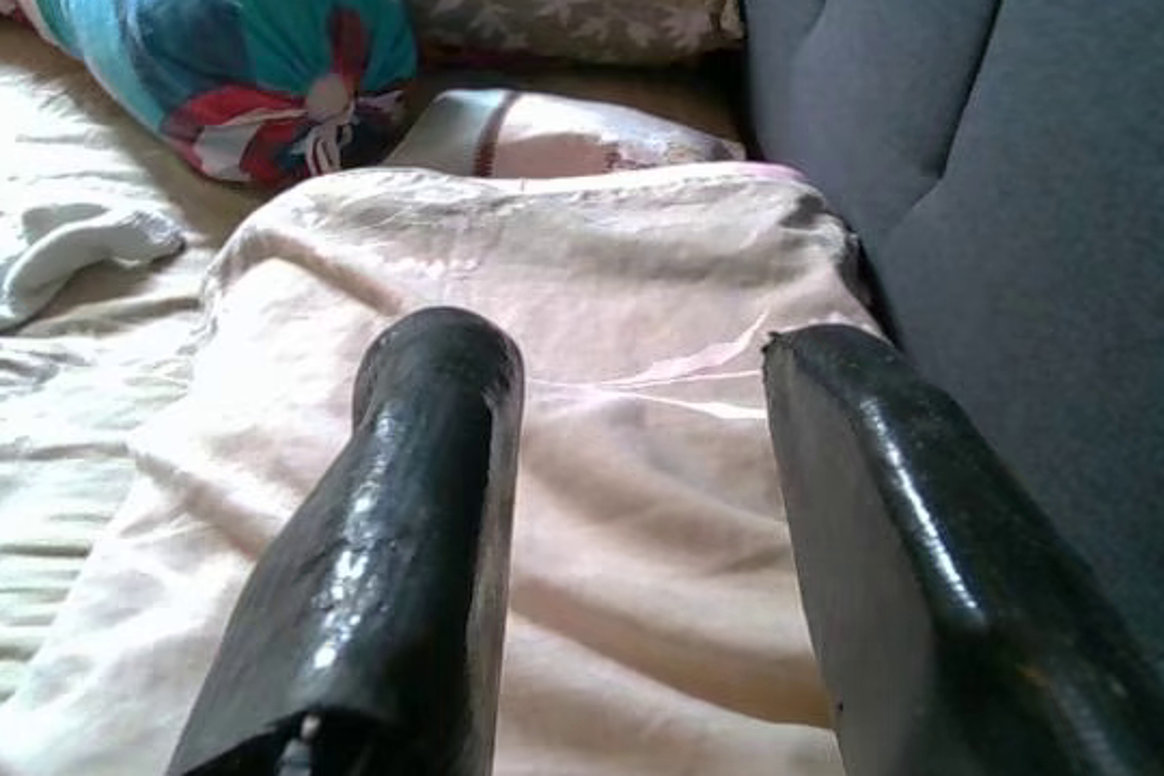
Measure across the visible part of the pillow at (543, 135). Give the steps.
Physical size ≈ 29.4 cm
Endpoints: (412, 128), (739, 147)
Size in the image = √((739 − 412)² + (147 − 128)²) = 328 px
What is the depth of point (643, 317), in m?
0.430
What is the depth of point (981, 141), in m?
0.375
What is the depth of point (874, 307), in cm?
46.4
